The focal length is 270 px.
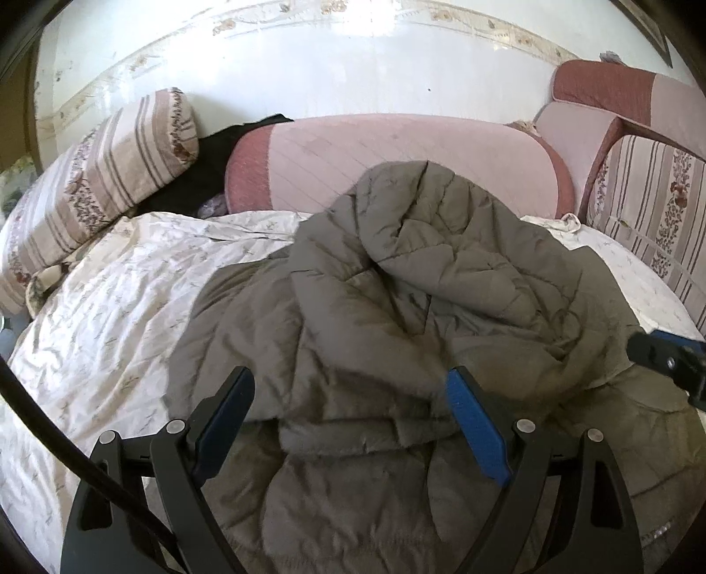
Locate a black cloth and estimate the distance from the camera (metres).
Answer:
[208, 177], 0.470 metres

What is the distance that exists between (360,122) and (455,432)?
1.686 feet

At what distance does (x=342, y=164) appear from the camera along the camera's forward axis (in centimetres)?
42.1

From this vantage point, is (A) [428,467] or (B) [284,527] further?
(A) [428,467]

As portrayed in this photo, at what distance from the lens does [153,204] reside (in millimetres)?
428

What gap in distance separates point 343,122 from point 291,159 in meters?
0.134

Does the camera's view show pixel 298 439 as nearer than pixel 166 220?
Yes

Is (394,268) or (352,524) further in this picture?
(394,268)

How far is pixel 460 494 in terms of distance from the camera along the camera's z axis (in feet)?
0.391

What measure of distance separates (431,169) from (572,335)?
0.188 meters

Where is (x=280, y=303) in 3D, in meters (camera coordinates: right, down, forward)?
(-0.052, 0.005, 0.195)

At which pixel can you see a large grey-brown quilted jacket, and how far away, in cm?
(411, 309), 16.3 cm

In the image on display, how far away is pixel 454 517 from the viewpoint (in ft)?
0.355

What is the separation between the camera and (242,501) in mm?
115

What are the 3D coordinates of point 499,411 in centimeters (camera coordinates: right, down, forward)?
(4.9, 3.8, 7.6)

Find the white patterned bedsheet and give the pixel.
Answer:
(110,300)

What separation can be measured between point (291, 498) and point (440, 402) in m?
0.103

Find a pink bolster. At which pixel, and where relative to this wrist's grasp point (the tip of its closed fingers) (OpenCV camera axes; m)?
[390,137], offset (0.069, -0.322, 0.296)

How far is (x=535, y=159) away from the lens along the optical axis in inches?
17.59

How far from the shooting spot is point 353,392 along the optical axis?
147 mm

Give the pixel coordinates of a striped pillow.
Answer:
[106,186]

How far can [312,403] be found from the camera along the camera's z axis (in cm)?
14.5
